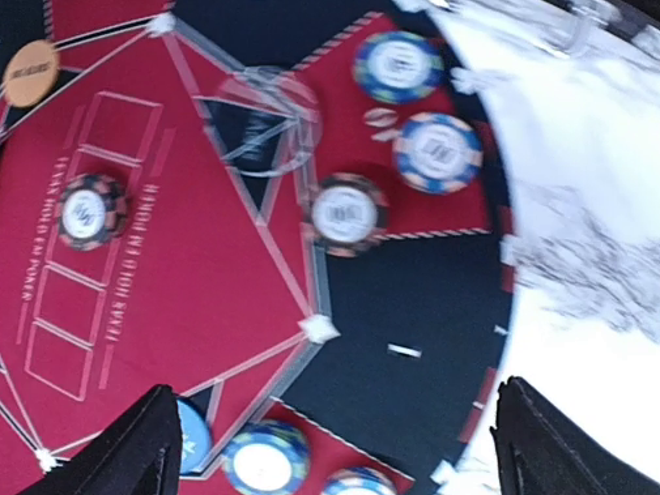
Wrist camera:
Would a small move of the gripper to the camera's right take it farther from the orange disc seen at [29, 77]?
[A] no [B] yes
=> B
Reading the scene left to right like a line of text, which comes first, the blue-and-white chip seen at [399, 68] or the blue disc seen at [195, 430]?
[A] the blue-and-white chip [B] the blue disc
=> B
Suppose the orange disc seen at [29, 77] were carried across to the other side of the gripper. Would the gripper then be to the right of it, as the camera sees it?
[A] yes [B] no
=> B
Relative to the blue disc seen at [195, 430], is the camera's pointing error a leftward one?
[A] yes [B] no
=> B
